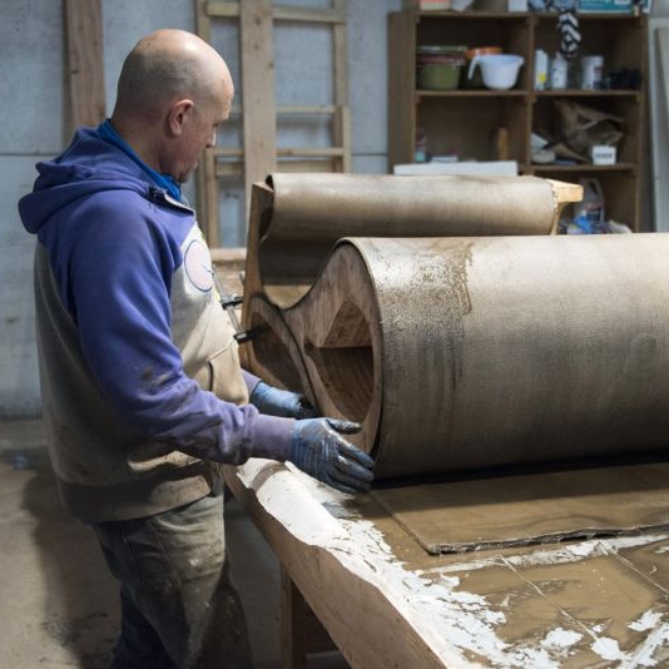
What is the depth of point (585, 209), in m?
5.789
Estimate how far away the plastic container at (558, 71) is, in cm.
552.7
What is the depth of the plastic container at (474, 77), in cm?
536.3
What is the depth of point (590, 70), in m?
5.605
